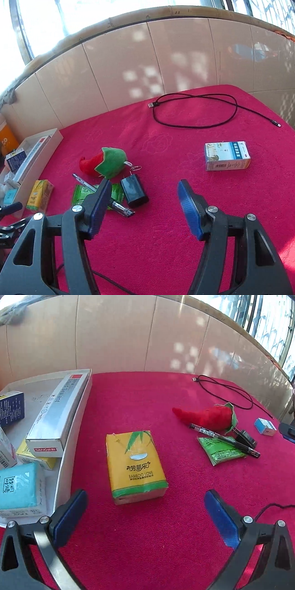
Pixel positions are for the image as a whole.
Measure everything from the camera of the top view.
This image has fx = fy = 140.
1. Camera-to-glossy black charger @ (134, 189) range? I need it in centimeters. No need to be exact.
~18 cm.
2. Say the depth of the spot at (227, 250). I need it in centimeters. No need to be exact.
~11 cm.
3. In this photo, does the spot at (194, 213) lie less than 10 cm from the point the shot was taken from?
Yes.
